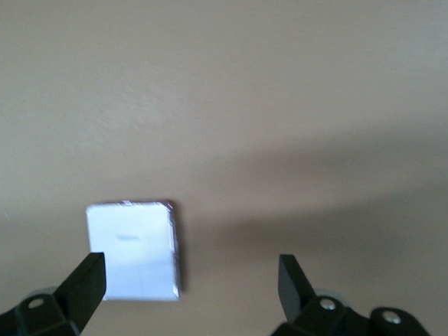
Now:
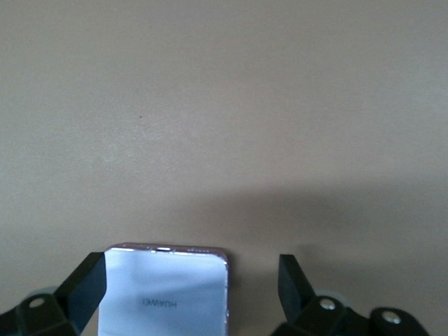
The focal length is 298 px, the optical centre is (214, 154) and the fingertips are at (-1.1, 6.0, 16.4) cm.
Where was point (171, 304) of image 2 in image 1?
[137, 239]
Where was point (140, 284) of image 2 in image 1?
[114, 228]
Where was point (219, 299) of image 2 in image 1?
[166, 238]
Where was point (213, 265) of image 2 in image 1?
[160, 212]
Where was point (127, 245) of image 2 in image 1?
[104, 202]
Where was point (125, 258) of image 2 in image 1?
[103, 212]
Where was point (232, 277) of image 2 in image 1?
[179, 221]
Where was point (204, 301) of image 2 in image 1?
[156, 239]
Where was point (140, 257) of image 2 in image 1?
[113, 211]
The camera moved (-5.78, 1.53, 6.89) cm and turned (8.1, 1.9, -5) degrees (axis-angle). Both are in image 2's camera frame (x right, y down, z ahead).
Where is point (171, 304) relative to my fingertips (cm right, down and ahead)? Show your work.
Same point in image 1: (137, 239)
Lens distortion: small
With the camera's turn undone = (137, 239) rotated by (-8.1, -1.9, 5) degrees = (113, 280)
Parallax in x = 113 - 171 = -58 px
Pixels from centre = 113 - 214 = -101 px
Depth = (focal length * move right - pixels from centre * move ahead) / parallax = (298 * (-5.78) - (-101) * 6.89) / (-58) = (-1722.44 - (-695.89)) / (-58) = -1026.55 / (-58) = 17.7 cm
Right of the camera: about -2.6 cm
Down from the camera: about 9.1 cm
Offset = (right, down, depth) - fingertips = (-2.6, 9.1, 17.7) - (-1.1, 6.0, 16.4) = (-1.5, 3.1, 1.3) cm
Between the fingers? no
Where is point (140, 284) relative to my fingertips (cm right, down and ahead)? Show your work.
Same point in image 1: (114, 228)
Lens distortion: small
With the camera's turn undone = (114, 228) rotated by (-8.1, -1.9, 5) degrees = (90, 266)
Parallax in x = 90 - 140 = -50 px
Pixels from centre = 90 - 214 = -124 px
Depth = (focal length * move right - pixels from centre * move ahead) / parallax = (298 * (-5.78) - (-124) * 6.89) / (-50) = (-1722.44 - (-854.36)) / (-50) = -868.08 / (-50) = 17.4 cm
Right of the camera = (x - centre x) * depth / focal length = (140 - 214) * 17.4 / 298 = -4.3 cm
Down from the camera = (y - centre y) * depth / focal length = (284 - 154) * 17.4 / 298 = 7.6 cm
Offset = (right, down, depth) - fingertips = (-4.3, 7.6, 17.4) - (-1.1, 6.0, 16.4) = (-3.2, 1.6, 1.0) cm
Between the fingers? maybe
